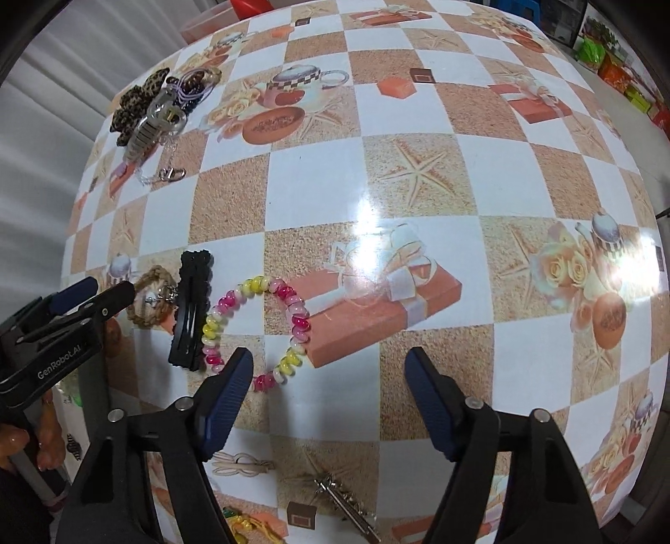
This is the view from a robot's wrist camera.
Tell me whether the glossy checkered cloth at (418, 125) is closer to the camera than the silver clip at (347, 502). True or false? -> False
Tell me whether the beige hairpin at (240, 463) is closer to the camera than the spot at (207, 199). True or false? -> True
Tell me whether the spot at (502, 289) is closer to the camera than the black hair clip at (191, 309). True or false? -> True
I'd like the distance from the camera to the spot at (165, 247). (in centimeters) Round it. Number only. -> 18
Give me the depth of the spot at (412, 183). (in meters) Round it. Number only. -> 0.14
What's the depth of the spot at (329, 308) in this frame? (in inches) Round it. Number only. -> 6
